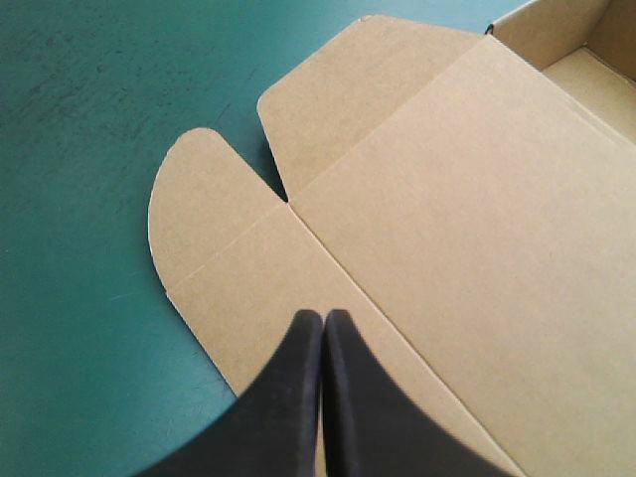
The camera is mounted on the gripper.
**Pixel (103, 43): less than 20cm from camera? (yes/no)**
no

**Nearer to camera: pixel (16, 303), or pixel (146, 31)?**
pixel (16, 303)

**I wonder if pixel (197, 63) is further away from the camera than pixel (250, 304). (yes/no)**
yes

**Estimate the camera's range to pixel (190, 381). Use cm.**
29.9

